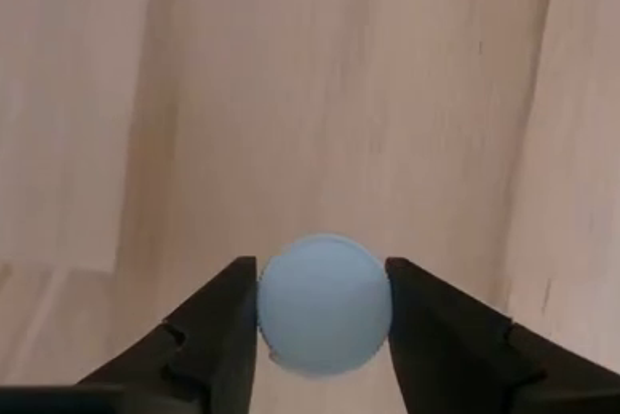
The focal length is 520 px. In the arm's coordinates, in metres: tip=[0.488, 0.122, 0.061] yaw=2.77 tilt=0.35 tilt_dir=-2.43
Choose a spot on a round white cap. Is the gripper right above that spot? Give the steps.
Round white cap: pixel (323, 304)
Where the gripper would land: (331, 276)
Gap right in the picture ≈ -0.007 m
Gap up in the picture ≈ -0.002 m
Picture right, in the arm's axes = (cos(yaw), sin(yaw)) = (cos(2.77), sin(2.77)) = (-0.932, 0.363)
Picture up, in the arm's axes = (-sin(yaw), cos(yaw)) = (-0.363, -0.932)
Move = gap right × picture right + gap up × picture up = -0.007 × (-0.932, 0.363) + (-0.002) × (-0.363, -0.932) = (0.007, -0.001) m
New position = tip + move = (0.488, 0.122) + (0.007, -0.001) = (0.495, 0.121) m
Length of the move = √(0.007² + (-0.001)²) = 0.007 m
Lined up (within 0.02 m)? 0.007 < 0.02, so yes
